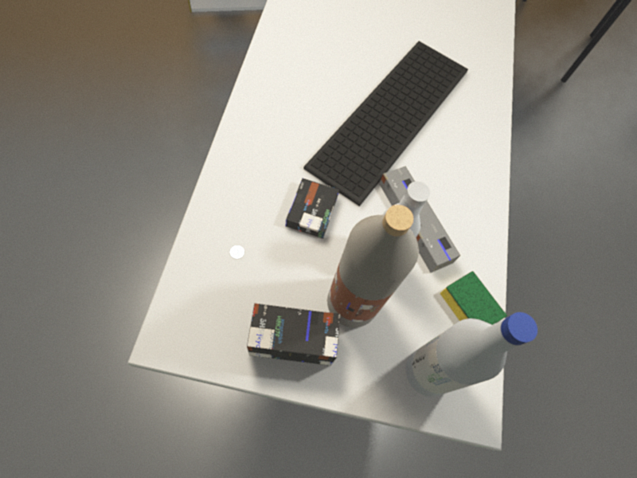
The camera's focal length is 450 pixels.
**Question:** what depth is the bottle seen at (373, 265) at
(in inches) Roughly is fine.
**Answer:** Approx. 20 in.

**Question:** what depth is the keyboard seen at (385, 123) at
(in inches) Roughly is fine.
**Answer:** Approx. 36 in.

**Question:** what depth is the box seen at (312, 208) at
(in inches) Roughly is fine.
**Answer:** Approx. 31 in.

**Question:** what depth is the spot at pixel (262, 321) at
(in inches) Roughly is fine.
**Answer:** Approx. 26 in.

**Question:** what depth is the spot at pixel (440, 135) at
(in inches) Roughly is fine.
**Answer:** Approx. 36 in.

